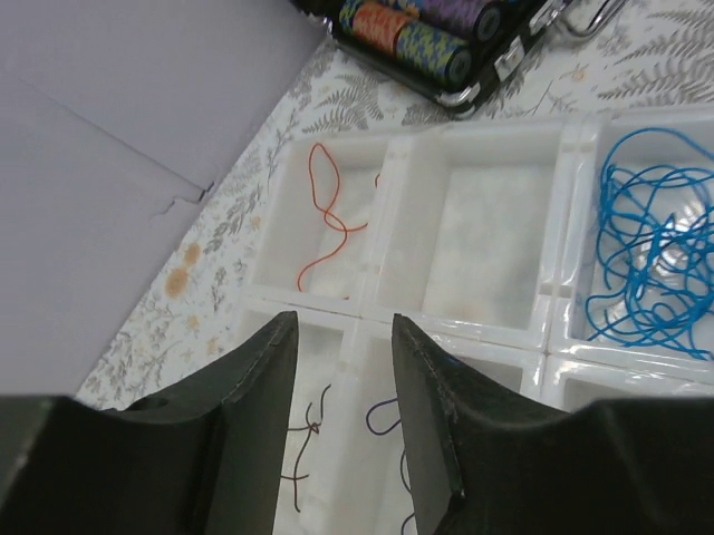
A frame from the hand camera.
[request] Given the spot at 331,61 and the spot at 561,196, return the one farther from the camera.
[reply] the spot at 331,61
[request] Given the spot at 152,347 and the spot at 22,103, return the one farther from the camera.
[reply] the spot at 152,347
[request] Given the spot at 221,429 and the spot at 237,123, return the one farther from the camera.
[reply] the spot at 237,123
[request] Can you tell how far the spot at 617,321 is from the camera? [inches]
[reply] 11.2 inches
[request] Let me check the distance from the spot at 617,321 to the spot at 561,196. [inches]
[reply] 3.8 inches
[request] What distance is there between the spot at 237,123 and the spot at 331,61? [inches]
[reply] 5.4 inches
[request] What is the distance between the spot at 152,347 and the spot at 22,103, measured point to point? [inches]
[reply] 11.4 inches
